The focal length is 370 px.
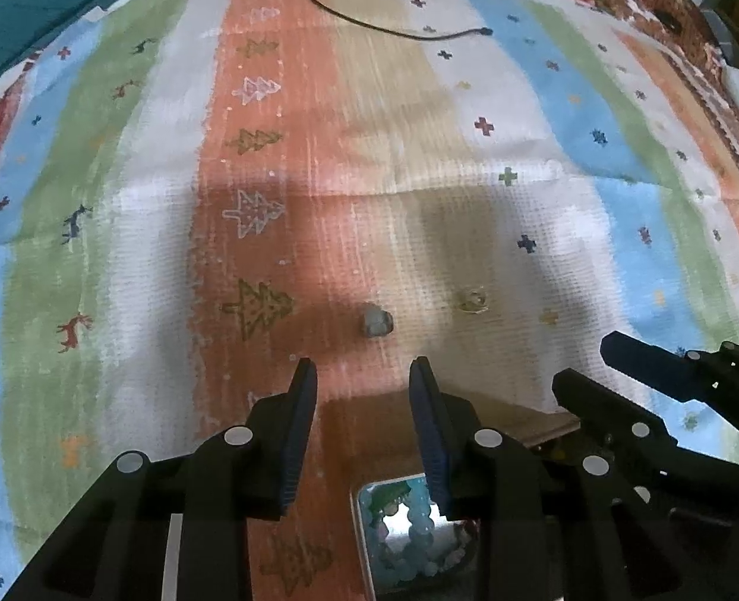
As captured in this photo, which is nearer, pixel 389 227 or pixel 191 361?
pixel 191 361

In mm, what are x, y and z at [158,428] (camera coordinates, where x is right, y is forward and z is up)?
(-118, 173, -74)

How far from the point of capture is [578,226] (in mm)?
252

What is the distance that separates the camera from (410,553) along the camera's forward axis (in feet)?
0.56

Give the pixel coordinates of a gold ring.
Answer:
(473, 299)

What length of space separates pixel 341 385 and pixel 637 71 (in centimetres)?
64.5

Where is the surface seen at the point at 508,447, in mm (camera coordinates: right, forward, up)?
(32, 76, -34)

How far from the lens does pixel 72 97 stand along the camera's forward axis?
0.24m

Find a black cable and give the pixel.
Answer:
[387,31]

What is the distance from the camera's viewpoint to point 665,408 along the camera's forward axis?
211 millimetres

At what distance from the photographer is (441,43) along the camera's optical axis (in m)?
0.31

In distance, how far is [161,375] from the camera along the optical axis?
18.3 cm

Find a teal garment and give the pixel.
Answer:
(18, 8)

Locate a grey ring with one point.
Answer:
(377, 321)

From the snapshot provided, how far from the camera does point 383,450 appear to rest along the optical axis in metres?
0.19

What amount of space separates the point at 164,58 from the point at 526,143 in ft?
1.18

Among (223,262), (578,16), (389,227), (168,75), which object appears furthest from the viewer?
(578,16)

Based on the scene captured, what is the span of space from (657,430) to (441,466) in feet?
0.27

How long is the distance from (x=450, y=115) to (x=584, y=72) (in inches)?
10.21

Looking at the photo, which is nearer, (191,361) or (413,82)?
(191,361)

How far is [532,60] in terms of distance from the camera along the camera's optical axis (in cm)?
32.6

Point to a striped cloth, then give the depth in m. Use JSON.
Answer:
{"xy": [475, 126], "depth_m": 0.272}
